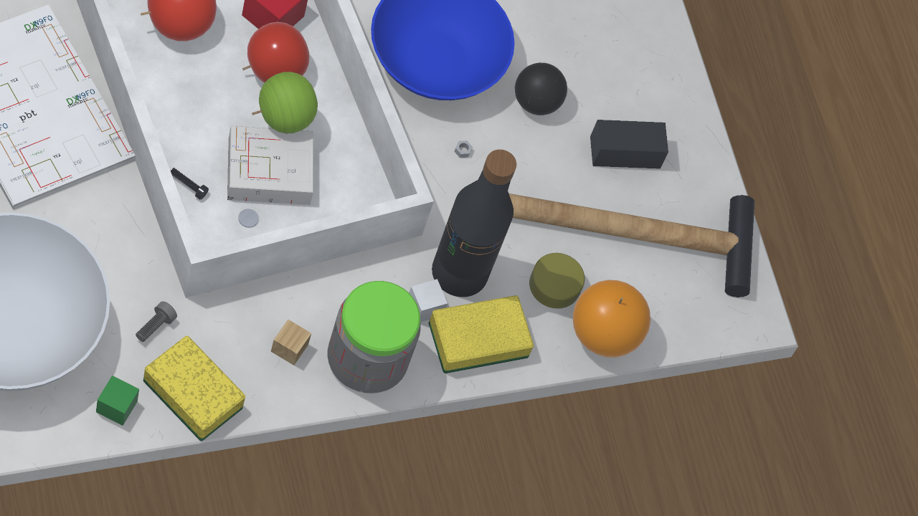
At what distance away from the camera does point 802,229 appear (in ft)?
12.560

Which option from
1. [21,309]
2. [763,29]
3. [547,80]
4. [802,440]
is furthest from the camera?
[763,29]

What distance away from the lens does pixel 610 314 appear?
2.576 meters

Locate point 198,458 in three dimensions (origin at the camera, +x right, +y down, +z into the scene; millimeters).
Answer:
(-358, 275, 3491)

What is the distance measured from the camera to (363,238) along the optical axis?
102.95 inches

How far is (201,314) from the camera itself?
2578mm

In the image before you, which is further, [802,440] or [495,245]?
[802,440]

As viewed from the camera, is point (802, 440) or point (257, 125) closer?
point (257, 125)

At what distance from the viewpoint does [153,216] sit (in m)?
2.620

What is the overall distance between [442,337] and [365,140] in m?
0.253

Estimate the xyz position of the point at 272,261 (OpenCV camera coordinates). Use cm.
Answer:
(-18.9, 0.3, 258.2)

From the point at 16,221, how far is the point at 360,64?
1.319 ft

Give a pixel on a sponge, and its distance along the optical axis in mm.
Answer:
(193, 388), 2505 mm

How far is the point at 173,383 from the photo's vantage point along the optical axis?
2504mm

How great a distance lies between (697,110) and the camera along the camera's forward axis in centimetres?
279.5

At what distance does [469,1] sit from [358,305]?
439 millimetres

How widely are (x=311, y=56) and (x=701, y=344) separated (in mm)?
519

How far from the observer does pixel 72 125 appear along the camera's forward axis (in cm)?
264.1
